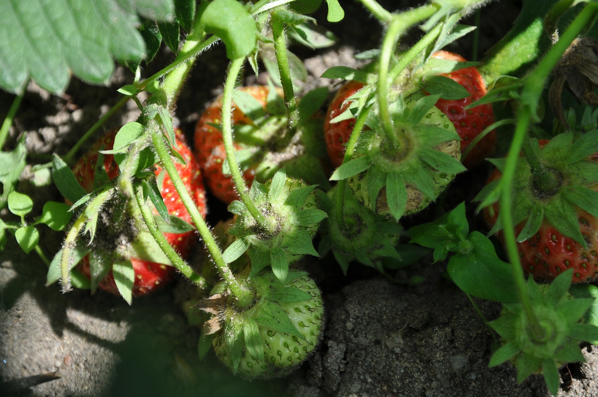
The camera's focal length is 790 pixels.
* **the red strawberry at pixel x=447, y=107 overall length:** 0.040 metres.
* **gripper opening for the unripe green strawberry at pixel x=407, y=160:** 0.025 metres.
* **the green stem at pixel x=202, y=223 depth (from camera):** 0.162 metres.
